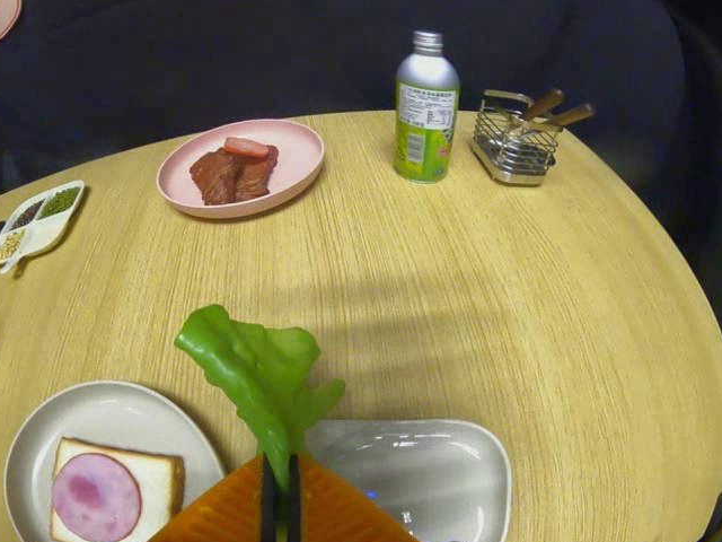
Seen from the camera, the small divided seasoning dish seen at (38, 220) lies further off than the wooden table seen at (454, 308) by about 8 cm.
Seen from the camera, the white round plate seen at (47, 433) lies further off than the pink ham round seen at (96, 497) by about 4 cm.
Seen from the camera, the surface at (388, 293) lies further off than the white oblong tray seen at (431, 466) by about 11 cm.
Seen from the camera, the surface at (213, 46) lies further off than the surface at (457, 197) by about 7 cm.
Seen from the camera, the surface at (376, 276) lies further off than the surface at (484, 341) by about 4 cm.
